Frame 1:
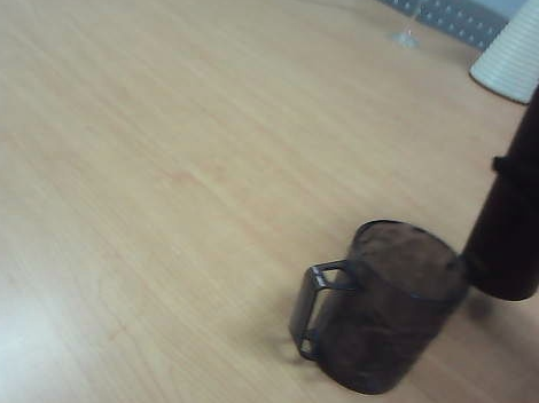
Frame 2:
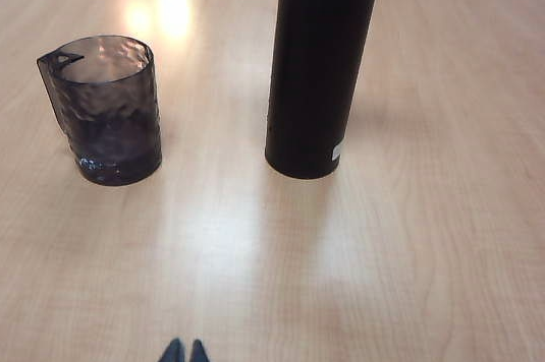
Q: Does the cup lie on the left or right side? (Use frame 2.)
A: left
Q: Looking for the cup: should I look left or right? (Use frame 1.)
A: right
